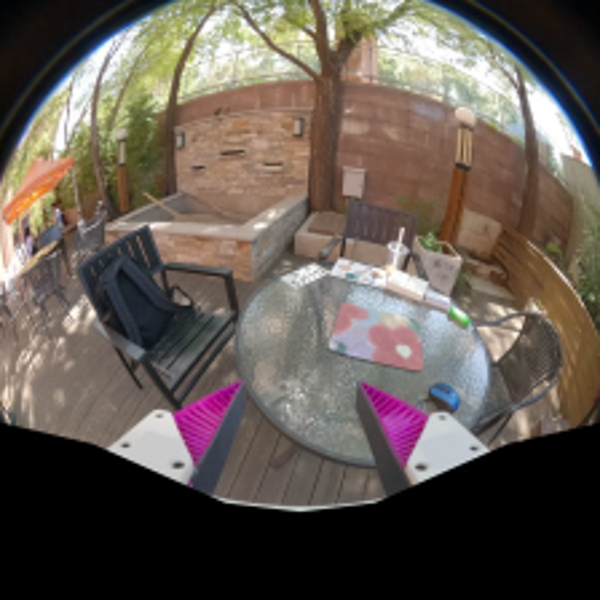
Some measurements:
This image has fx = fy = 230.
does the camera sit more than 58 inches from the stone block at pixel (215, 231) Yep.
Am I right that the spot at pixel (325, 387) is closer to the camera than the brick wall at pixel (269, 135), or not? Yep.
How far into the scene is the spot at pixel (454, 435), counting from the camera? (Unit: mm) 71 millimetres.
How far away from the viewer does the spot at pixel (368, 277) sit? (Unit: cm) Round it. 86 centimetres.
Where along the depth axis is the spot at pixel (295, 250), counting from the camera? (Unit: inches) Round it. 102 inches.
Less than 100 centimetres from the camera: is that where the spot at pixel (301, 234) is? Nope.
